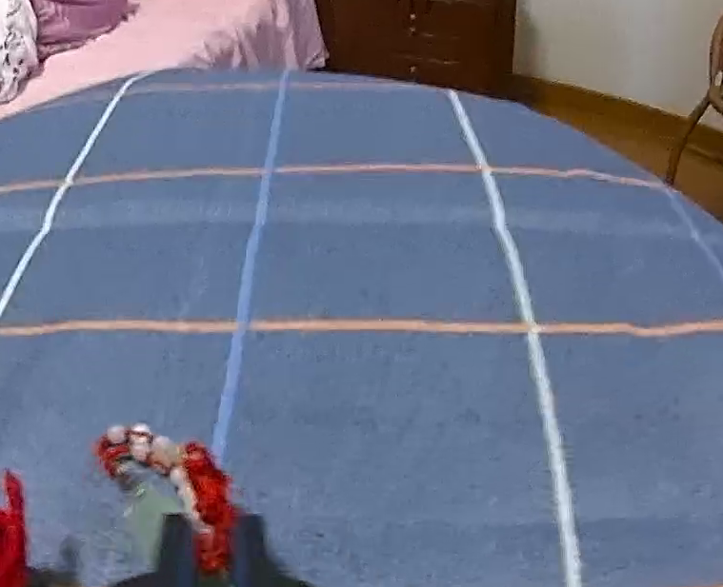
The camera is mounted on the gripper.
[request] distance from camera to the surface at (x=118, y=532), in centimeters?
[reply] Somewhere near 12.6 cm.
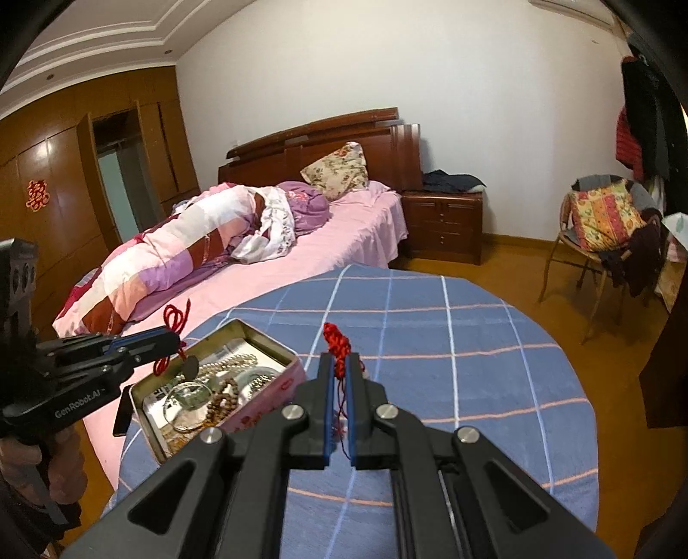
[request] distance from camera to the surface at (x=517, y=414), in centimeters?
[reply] Somewhere near 19.8 cm.
